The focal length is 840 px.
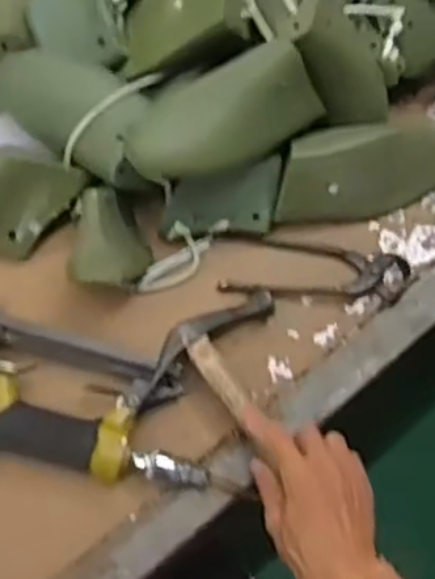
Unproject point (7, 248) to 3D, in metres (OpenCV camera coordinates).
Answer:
(-0.177, -0.035, 0.714)

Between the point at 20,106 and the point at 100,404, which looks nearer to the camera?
the point at 100,404

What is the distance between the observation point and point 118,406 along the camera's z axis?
66.9 centimetres

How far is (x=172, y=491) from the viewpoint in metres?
0.669

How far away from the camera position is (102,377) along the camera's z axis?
684mm

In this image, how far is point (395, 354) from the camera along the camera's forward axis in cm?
72.8

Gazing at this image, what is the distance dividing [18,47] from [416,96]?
383 millimetres

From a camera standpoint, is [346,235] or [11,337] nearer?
[11,337]

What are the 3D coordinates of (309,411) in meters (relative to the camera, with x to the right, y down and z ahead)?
(0.077, 0.101, 0.704)

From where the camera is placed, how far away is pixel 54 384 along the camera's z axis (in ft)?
2.210

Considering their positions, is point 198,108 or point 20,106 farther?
point 20,106

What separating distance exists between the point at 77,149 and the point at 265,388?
0.254 metres

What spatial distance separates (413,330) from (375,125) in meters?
0.187

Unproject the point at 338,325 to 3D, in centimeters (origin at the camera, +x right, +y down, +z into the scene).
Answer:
(10.5, 3.1, 72.7)

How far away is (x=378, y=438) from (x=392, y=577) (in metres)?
0.922

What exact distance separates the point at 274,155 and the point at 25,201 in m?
0.218

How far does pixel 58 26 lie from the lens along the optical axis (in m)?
0.739

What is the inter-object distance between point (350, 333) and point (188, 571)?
63.8 centimetres

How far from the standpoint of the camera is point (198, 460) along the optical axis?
68.4cm

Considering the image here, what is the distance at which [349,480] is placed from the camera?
2.064ft

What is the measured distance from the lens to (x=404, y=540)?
1490 mm
